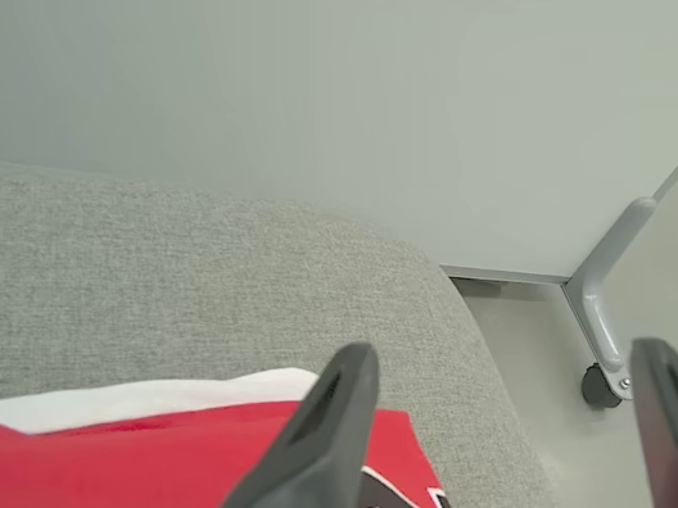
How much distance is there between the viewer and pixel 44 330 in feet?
0.819

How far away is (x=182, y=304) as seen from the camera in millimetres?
279

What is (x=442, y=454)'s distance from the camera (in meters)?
0.261

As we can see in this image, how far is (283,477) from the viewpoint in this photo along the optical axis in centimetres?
8.0

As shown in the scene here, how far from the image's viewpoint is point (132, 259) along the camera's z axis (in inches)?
11.39

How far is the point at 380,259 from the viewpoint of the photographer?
0.348 meters

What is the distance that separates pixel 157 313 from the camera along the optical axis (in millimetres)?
271

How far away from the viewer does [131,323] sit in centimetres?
26.3
